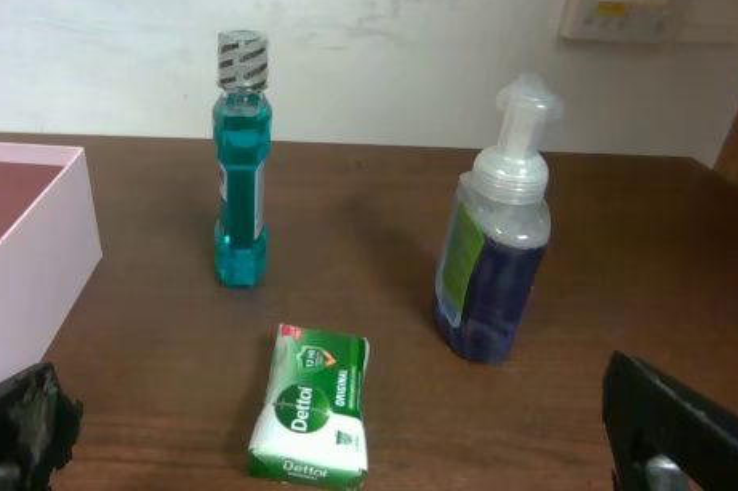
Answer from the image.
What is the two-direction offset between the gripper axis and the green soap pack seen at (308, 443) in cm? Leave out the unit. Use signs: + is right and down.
(-0.3, 13.3)
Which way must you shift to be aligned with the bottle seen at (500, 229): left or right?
right
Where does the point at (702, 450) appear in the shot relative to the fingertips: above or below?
below
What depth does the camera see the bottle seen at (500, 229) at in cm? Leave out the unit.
29.4
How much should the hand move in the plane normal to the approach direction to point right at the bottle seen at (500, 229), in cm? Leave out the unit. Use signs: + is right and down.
(10.5, 6.6)
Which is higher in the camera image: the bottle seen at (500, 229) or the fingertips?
the bottle seen at (500, 229)
